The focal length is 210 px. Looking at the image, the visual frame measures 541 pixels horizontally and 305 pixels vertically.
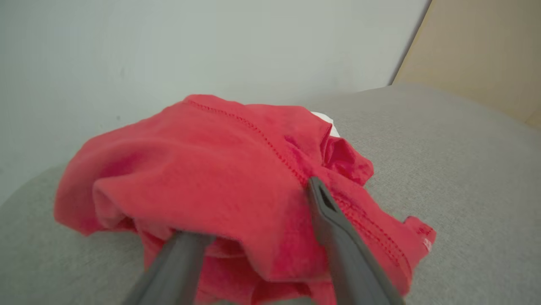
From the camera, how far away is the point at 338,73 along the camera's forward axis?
0.709 metres

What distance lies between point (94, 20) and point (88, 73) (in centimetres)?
8.6

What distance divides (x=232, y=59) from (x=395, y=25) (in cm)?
64.1

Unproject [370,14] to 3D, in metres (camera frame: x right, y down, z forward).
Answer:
(0.308, -0.473, 0.616)

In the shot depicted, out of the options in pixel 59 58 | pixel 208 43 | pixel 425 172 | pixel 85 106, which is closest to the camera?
pixel 425 172

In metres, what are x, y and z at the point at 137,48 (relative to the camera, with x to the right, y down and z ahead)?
(-0.240, -0.217, 0.364)

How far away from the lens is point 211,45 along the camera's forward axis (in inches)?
17.10

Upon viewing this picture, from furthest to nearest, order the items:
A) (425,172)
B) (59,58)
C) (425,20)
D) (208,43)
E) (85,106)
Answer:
(425,20) > (208,43) > (85,106) > (59,58) > (425,172)

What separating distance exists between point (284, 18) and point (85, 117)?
0.475m

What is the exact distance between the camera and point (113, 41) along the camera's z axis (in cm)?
33.8

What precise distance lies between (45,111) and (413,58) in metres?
1.125

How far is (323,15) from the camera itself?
0.535 metres

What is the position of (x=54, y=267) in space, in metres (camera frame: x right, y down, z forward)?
(-0.131, 0.059, 0.117)

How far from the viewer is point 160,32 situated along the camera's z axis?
0.369 m

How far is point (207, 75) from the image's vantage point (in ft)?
1.533

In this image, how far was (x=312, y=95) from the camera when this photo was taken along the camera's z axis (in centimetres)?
70.0

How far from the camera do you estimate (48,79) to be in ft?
1.039

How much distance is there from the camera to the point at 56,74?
320mm

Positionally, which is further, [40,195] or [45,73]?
[45,73]

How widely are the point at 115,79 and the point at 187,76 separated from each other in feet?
0.436

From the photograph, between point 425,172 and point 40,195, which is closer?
point 40,195

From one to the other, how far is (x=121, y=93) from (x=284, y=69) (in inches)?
15.60

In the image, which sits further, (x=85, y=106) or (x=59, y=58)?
(x=85, y=106)
